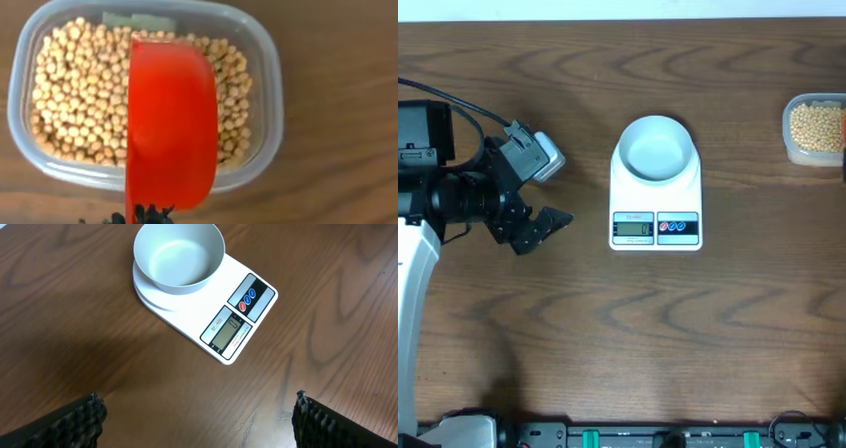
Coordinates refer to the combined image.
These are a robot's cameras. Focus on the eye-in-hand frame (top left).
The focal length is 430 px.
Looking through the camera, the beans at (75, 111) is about 10 in away.
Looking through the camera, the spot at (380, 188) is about 14 in away.
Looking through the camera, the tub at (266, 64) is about 11 in away.
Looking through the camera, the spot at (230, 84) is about 11 in away.
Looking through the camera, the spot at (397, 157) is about 14 in away.
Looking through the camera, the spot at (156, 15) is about 11 in away.
